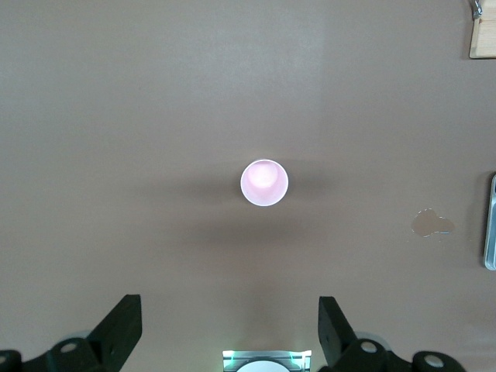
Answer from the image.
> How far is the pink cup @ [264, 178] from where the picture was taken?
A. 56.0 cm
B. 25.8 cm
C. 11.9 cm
A
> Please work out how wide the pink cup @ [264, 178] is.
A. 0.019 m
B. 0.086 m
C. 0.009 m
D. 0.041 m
B
